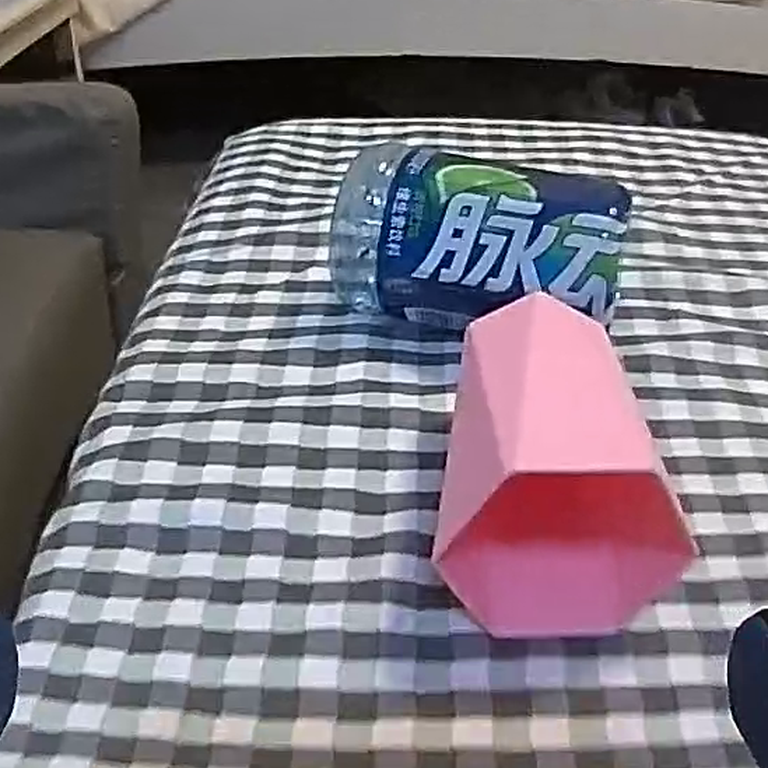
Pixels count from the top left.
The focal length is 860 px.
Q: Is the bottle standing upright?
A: No, it's on its side.
Q: How wide is the blue-label bottle seen at (486, 239) where the fingers would close on it (inches)? Tell me briefly.
A: Best guess: 2.6 inches.
Q: Whats the length of the blue-label bottle seen at (486, 239)
I need it in inches. Tell me briefly.
A: About 4.3 inches, I think.
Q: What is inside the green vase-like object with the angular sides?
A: That object is pink, not green, and it looks empty.
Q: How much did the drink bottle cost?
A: I can't tell the bottle's price from the photo.
